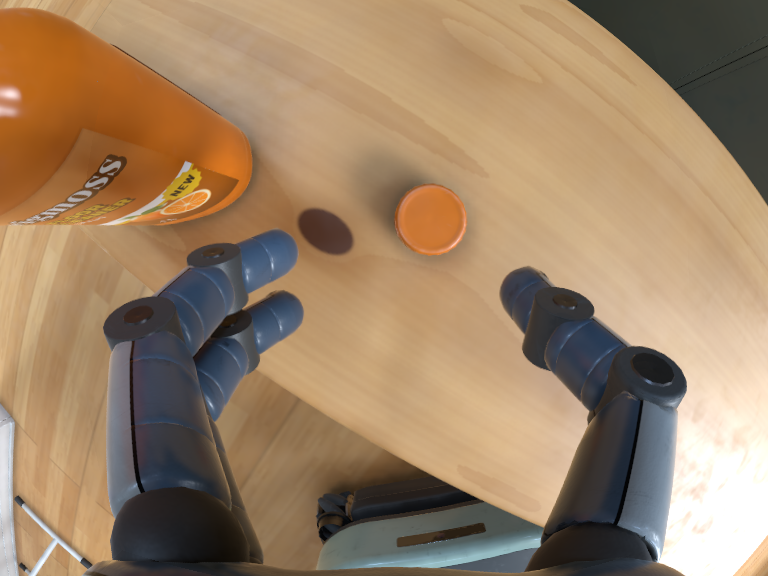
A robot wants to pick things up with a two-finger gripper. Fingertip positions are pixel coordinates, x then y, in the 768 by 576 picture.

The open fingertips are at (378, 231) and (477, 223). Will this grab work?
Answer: Yes

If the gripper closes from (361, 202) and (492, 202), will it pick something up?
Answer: Yes

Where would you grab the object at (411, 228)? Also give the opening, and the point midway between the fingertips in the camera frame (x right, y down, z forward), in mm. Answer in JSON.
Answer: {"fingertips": [[403, 173], [452, 267]], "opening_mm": 61, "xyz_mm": [25, -39, 219]}

